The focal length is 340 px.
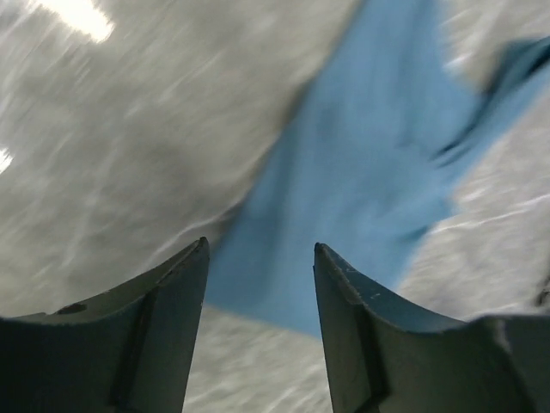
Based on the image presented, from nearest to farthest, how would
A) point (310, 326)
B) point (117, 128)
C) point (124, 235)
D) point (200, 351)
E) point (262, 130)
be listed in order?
point (117, 128) < point (124, 235) < point (262, 130) < point (200, 351) < point (310, 326)

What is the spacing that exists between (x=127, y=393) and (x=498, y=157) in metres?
0.409

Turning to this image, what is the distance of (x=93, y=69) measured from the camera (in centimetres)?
15.6

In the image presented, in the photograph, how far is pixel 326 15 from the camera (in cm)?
20.5

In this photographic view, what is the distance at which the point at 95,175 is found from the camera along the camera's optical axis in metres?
0.172

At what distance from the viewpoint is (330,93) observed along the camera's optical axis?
21.5cm

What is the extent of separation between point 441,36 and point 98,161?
26.0cm

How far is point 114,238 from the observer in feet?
0.616

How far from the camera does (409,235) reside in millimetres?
287

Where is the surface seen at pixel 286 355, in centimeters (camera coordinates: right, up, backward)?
(1.1, -13.0, -29.6)

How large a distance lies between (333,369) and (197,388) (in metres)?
0.191

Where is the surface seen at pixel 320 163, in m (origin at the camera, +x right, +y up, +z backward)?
(0.032, 0.031, -0.229)

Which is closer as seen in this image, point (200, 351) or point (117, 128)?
point (117, 128)

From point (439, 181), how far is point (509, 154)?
14.7 centimetres

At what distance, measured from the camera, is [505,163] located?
0.371m

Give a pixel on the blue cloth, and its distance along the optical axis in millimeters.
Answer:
(369,164), 250 millimeters

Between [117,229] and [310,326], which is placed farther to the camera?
[310,326]

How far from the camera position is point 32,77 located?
14.6 centimetres
